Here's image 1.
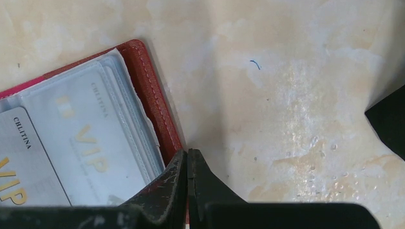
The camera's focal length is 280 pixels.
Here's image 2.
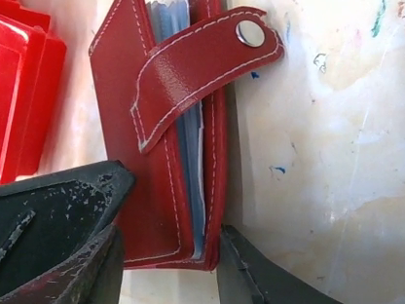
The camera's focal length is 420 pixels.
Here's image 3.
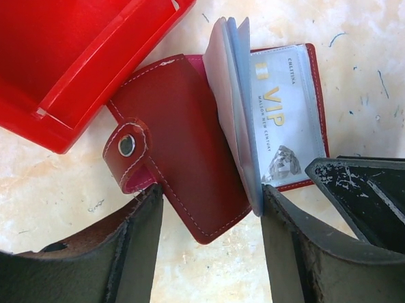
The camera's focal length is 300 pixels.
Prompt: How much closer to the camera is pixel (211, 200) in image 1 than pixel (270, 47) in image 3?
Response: 13.3 cm

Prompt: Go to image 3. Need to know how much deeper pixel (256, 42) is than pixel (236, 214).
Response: 5.3 cm

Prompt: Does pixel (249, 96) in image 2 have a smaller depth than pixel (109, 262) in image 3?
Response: no

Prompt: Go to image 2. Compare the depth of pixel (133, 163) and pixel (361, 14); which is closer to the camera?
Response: pixel (361, 14)

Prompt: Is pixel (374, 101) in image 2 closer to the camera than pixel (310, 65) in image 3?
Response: yes

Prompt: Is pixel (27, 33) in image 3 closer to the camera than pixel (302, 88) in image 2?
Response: no

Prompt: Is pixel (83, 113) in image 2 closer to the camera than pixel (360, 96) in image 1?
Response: no

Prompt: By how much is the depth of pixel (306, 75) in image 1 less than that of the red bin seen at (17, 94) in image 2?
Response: 10.5 cm

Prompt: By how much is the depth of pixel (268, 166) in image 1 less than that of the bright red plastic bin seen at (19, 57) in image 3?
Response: 2.9 cm

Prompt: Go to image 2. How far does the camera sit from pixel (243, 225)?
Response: 14.8 cm

